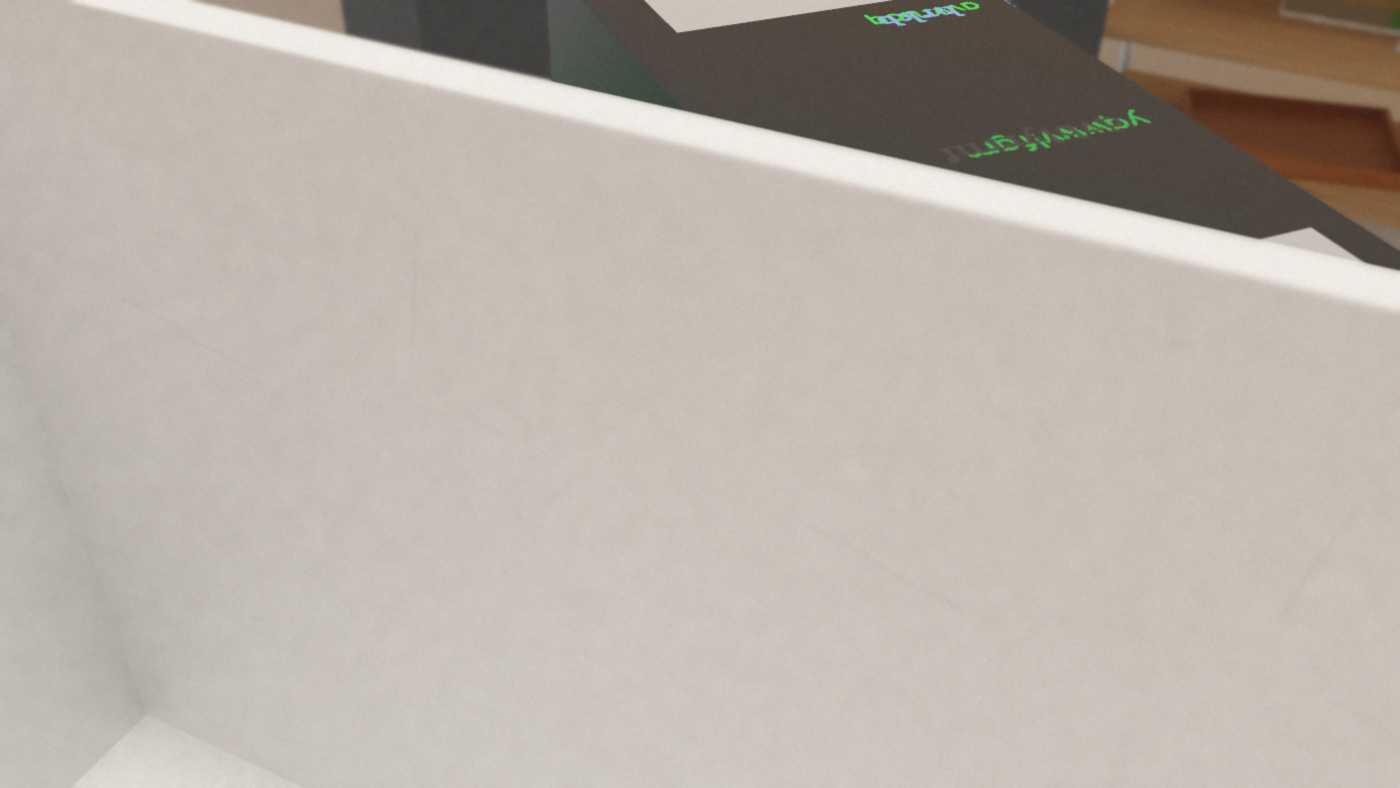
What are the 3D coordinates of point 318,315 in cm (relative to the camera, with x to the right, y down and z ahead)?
(-3.8, -0.8, 13.7)

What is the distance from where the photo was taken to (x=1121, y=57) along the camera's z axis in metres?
2.06

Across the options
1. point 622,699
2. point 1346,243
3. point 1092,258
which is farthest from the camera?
point 1346,243

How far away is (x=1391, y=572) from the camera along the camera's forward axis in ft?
0.32

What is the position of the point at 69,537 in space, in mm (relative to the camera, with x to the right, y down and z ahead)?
(-85, 19, 183)

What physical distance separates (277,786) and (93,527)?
46mm

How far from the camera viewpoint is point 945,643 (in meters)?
0.12

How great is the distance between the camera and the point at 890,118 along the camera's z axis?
22.1cm

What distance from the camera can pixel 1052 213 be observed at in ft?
0.32

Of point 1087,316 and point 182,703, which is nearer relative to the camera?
point 1087,316

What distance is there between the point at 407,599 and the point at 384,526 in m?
0.01

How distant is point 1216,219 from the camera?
0.20m

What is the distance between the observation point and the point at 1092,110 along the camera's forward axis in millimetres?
224

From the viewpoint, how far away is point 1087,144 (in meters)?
0.21

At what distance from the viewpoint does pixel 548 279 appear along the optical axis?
120mm

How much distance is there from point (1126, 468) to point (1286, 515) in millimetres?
12

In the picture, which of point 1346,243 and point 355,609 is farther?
point 1346,243

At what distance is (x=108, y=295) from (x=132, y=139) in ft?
0.08

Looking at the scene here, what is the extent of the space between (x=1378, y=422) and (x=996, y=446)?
27mm

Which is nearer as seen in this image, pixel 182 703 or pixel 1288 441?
pixel 1288 441

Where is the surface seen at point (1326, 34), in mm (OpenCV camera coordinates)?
(800, -459, 1734)

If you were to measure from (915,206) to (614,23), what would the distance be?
6.52 inches

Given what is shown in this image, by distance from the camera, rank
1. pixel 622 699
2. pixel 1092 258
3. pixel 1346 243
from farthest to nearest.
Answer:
pixel 1346 243 > pixel 622 699 > pixel 1092 258
